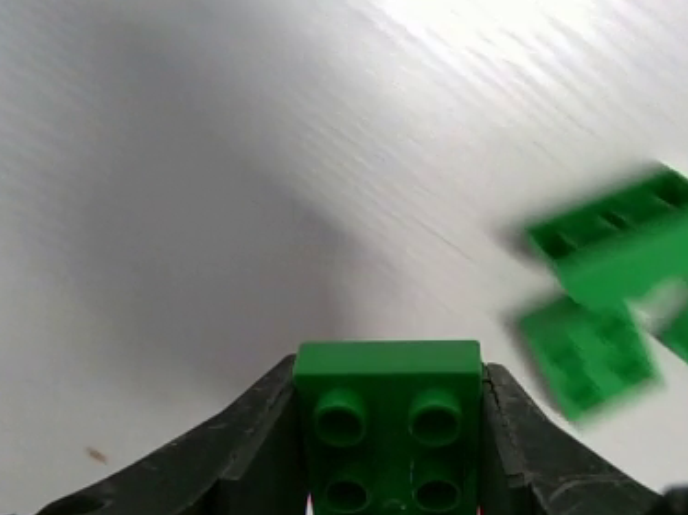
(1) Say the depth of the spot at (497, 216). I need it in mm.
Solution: Relative to the camera, the spot at (497, 216) sits at a depth of 214 mm.
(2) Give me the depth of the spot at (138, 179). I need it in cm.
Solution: The spot at (138, 179) has a depth from the camera of 19.8 cm.
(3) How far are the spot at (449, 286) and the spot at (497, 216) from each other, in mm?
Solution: Measured point to point, the spot at (449, 286) and the spot at (497, 216) are 26 mm apart.
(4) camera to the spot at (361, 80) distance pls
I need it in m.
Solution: From the viewpoint of this photo, the spot at (361, 80) is 0.194 m away.
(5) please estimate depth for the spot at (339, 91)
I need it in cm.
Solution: From where the picture was taken, the spot at (339, 91) is about 19.4 cm away.
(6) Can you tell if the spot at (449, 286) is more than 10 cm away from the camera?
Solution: yes
